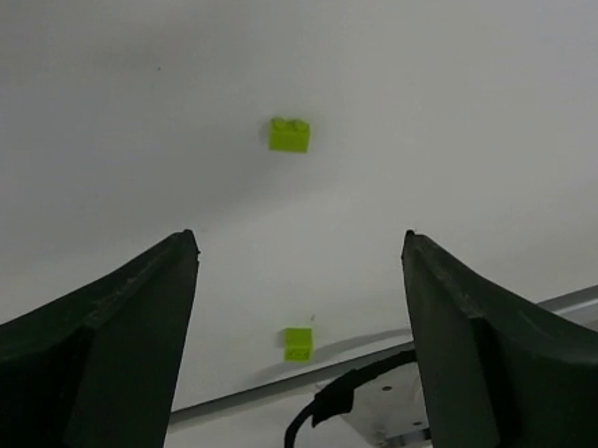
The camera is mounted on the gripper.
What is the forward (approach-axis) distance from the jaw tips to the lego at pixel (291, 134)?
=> 6.7 cm
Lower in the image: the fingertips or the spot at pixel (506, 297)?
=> the spot at pixel (506, 297)
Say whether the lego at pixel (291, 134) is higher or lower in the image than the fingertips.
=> higher
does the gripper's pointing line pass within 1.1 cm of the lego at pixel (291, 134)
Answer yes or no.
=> no
